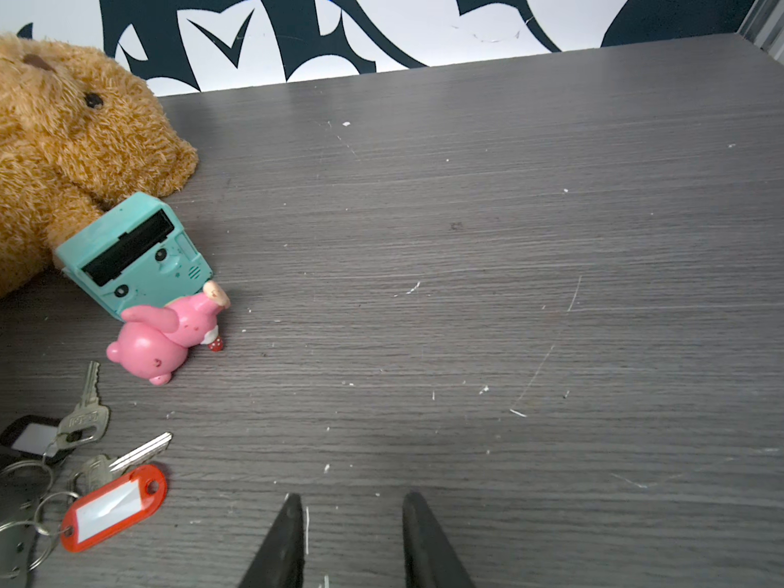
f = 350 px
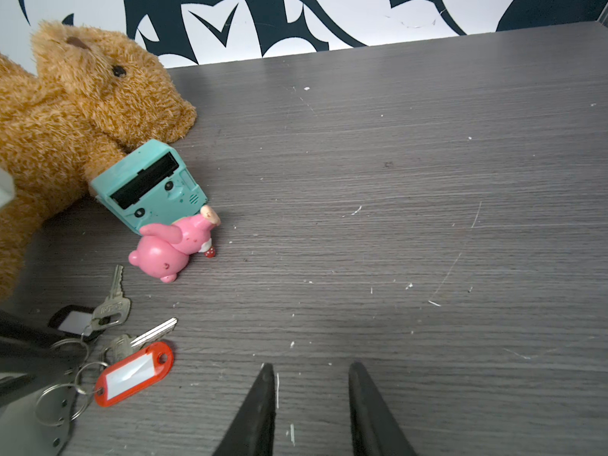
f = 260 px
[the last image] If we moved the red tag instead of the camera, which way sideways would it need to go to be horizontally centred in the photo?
right
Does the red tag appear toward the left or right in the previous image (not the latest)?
left
